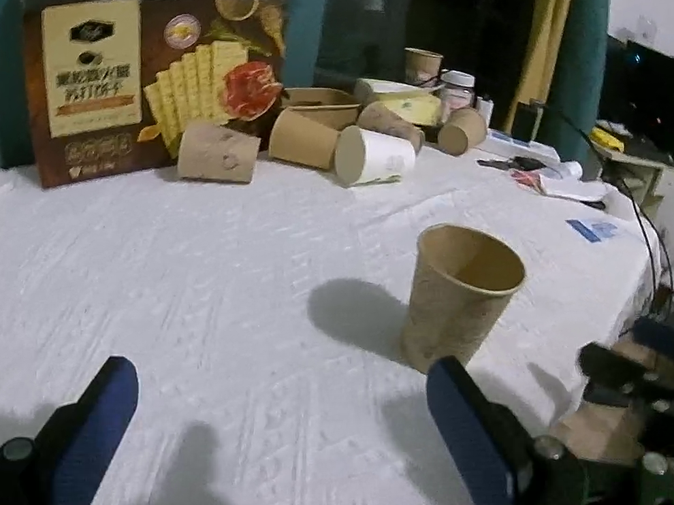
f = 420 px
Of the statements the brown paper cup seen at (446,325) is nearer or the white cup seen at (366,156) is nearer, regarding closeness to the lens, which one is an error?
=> the white cup is nearer
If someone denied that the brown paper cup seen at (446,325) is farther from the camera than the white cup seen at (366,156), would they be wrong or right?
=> right
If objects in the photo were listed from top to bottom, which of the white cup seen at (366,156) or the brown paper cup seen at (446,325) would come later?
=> the brown paper cup
